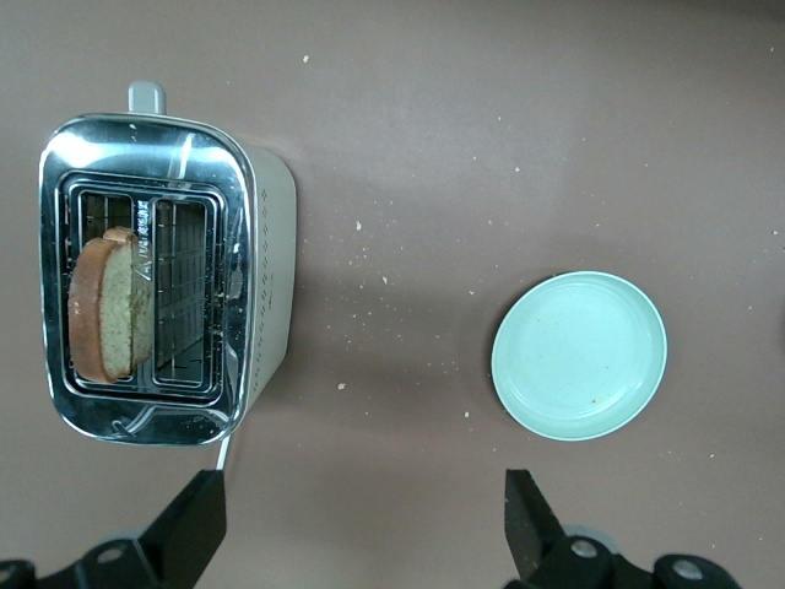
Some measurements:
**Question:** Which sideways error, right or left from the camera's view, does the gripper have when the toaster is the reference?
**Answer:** right

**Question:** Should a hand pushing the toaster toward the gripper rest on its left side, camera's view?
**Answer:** yes

